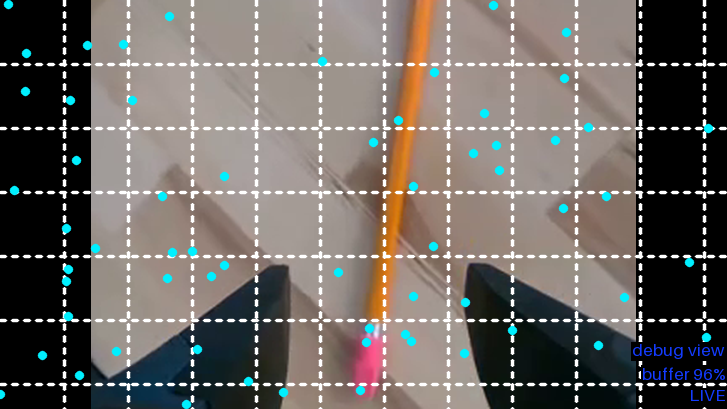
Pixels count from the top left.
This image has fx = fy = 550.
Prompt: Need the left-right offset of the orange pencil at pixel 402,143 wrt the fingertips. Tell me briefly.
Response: Close to 0.015 metres to the right.

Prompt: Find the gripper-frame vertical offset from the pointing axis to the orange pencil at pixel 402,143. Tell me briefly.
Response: You need 0.002 metres up.

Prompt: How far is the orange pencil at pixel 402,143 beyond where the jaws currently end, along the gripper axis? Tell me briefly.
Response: Approximately 0.103 metres.

